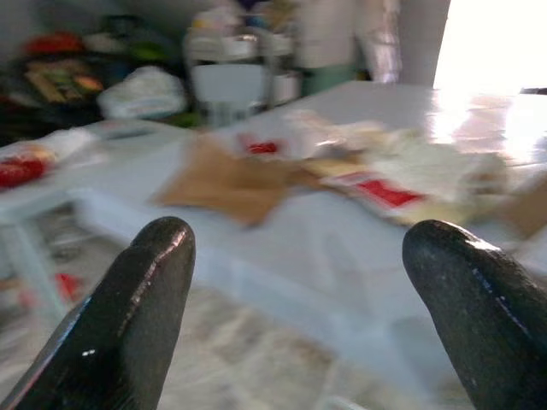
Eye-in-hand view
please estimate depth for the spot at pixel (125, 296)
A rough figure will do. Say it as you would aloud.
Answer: sixty-three millimetres
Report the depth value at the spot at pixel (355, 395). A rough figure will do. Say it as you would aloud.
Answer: eight hundred seventy-three millimetres
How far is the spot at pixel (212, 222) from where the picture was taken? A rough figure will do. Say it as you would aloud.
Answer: two hundred ninety-three millimetres
